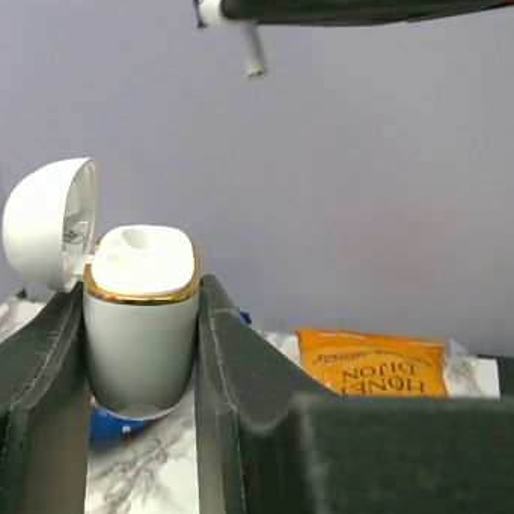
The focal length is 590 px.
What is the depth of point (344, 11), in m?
0.167
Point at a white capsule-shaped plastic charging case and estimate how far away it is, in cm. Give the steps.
Location: (142, 270)
Edge pixels: (46, 165), (186, 388)
Span in the image = sqrt((186 - 46)^2 + (388 - 165)^2) = 263 px
True span ≈ 5.1 cm
Distance = focal length * true span / span in the image = 590 * 5.1 / 263 = 11.4 cm
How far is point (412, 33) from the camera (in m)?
0.633
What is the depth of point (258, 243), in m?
0.805
